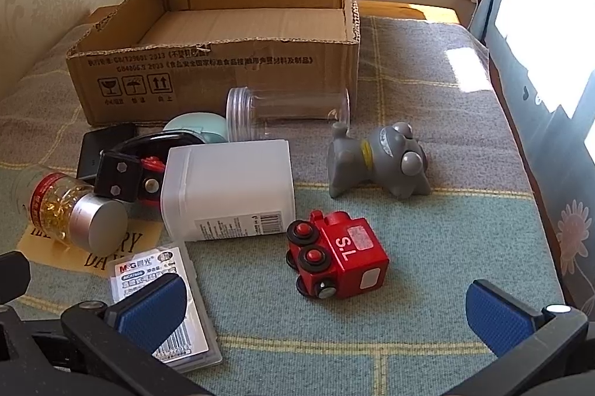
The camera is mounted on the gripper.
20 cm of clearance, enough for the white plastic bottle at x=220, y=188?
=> Yes.
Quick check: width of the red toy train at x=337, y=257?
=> Approx. 6.1 cm.
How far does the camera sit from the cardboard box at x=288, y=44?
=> Approx. 31.8 cm.
